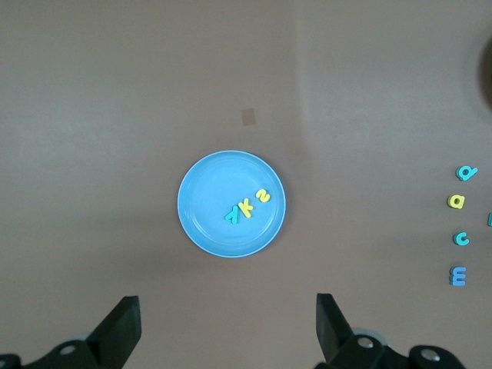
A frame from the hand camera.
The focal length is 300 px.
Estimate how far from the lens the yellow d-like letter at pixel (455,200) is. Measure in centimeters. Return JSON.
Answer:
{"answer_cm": 55.2}
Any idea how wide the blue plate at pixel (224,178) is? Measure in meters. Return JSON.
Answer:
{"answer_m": 0.197}
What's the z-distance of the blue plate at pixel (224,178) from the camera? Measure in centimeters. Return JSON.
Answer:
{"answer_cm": 55.7}
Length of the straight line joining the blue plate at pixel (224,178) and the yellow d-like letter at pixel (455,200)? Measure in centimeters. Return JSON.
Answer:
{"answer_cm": 43.3}
